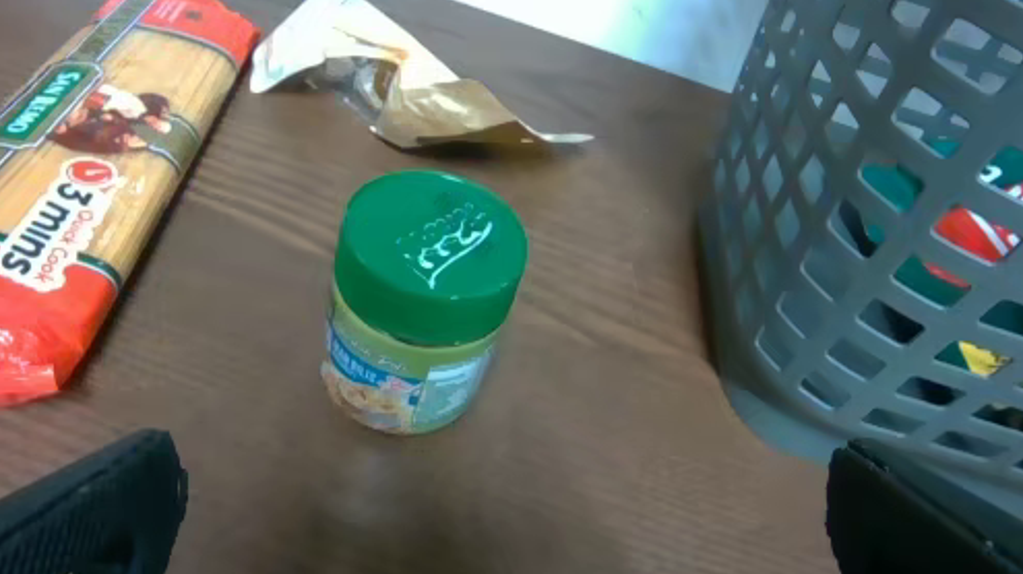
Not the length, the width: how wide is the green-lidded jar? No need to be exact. around 6 cm
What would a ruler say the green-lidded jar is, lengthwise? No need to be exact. around 10 cm
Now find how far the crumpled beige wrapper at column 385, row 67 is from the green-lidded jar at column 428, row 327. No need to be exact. around 23 cm
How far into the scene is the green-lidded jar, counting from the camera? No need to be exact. around 22 cm
